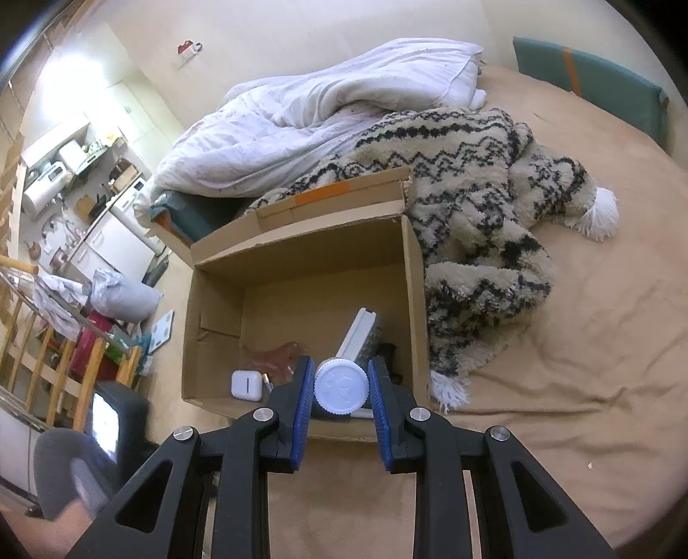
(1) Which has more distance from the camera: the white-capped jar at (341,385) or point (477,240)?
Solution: Point (477,240)
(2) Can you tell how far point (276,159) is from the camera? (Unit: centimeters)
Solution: 55.1 centimeters
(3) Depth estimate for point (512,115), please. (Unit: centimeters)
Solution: 52.4 centimeters
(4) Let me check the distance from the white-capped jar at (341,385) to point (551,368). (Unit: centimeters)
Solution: 24.5 centimeters
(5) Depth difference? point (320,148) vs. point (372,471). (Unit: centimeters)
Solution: 32.8 centimeters
